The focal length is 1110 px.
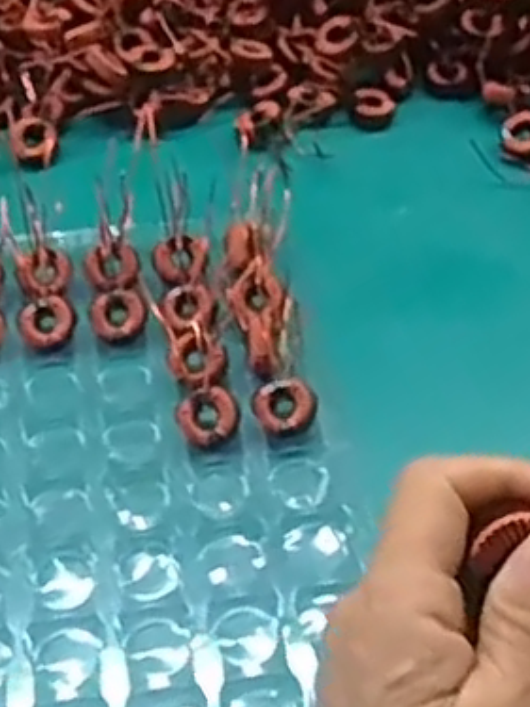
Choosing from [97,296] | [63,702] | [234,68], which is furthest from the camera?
[234,68]

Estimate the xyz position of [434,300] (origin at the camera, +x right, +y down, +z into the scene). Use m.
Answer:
(0.087, -0.027, 0.585)

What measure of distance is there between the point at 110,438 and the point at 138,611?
0.288 feet

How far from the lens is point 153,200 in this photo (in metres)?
0.556

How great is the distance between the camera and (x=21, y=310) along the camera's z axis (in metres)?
0.520

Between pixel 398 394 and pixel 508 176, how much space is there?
0.466 ft

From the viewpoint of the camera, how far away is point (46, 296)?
0.527m

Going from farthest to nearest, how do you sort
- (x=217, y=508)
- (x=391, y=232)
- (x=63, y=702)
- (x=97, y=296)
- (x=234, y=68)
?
(x=234, y=68) > (x=391, y=232) > (x=97, y=296) > (x=217, y=508) > (x=63, y=702)

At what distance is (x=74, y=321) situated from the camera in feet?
1.704

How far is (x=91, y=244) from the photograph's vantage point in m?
0.554

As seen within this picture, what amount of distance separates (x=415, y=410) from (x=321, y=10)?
257mm

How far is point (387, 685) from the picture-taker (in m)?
0.261

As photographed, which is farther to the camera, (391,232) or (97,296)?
(391,232)

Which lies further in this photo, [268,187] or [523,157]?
[523,157]

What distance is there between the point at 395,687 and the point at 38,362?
11.47 inches

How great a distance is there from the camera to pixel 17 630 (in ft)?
1.340

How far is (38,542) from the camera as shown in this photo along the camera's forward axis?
44.3cm

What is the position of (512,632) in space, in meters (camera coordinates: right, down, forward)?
(0.058, 0.066, 0.267)

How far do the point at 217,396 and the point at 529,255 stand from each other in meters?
0.200

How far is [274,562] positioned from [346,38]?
33.5cm

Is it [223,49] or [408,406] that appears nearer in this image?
[408,406]

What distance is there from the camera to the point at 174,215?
1.814ft

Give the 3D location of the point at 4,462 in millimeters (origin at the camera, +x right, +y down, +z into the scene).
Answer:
(-113, 47, 473)
